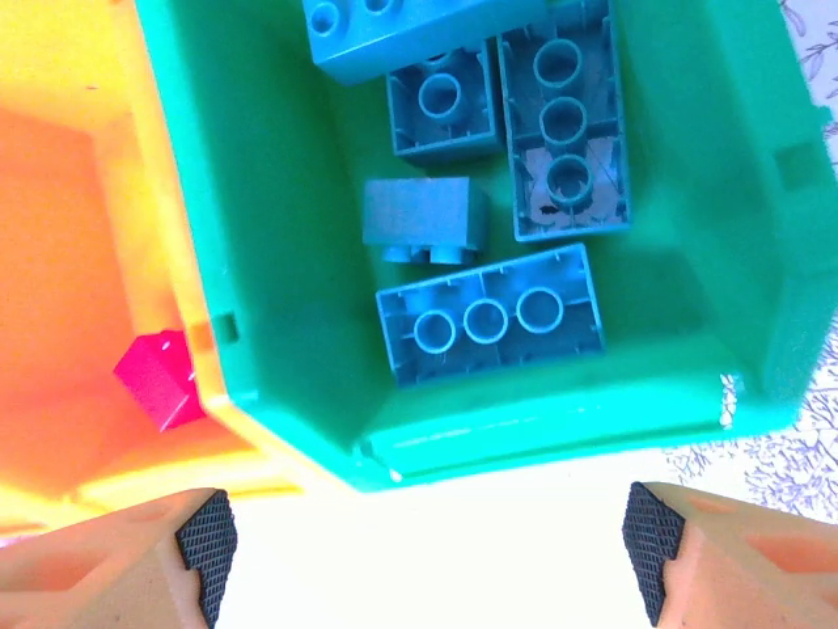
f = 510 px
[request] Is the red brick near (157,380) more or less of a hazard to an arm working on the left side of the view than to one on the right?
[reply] more
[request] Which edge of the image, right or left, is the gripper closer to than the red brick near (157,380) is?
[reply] right
